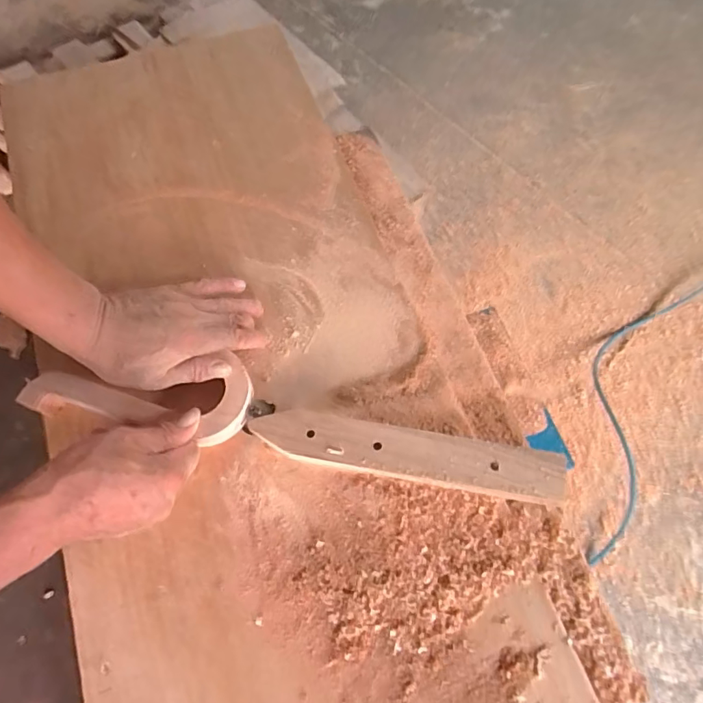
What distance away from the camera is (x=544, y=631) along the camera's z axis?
0.404 meters

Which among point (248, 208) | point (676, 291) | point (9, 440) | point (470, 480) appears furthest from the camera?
point (676, 291)

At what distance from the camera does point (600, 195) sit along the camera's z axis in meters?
1.521

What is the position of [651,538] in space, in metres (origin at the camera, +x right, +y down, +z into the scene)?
(0.691, 0.429, 1.146)

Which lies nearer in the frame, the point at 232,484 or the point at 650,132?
the point at 232,484

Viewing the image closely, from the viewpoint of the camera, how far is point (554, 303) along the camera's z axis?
54.86 inches

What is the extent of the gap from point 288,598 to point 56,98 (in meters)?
0.628

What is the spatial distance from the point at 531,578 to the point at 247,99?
2.011ft

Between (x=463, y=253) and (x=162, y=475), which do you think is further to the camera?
(x=463, y=253)

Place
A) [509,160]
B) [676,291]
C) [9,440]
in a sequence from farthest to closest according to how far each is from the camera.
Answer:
[509,160]
[676,291]
[9,440]

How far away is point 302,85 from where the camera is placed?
624mm

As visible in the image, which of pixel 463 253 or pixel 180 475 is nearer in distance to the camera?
pixel 180 475

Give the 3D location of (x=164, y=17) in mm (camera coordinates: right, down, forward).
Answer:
(-594, -1063, 1586)

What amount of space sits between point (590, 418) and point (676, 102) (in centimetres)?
117.0

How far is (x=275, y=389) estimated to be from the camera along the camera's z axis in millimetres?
479

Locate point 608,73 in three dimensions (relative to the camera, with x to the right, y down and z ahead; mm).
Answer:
(875, -948, 1698)

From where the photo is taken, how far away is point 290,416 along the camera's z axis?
0.444m

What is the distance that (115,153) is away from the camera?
58.2 centimetres

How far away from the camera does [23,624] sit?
1.347ft

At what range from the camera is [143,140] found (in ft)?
1.931

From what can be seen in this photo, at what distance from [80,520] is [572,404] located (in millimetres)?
1213

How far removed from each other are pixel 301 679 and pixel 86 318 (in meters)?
0.331

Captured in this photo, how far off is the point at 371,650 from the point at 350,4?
2.080m
